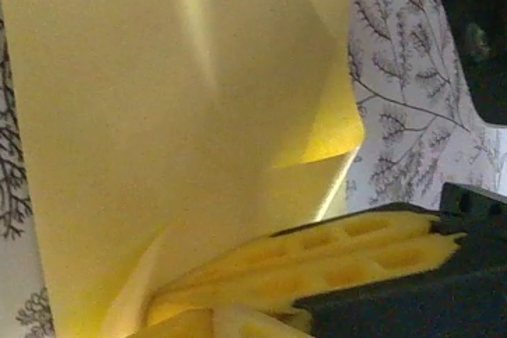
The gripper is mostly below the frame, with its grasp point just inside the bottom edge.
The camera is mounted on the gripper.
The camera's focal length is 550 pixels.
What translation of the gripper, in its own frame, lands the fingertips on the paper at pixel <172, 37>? 0.008 m to the left; 0.042 m up; 0.037 m forward
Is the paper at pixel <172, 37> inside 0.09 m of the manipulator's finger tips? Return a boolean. True
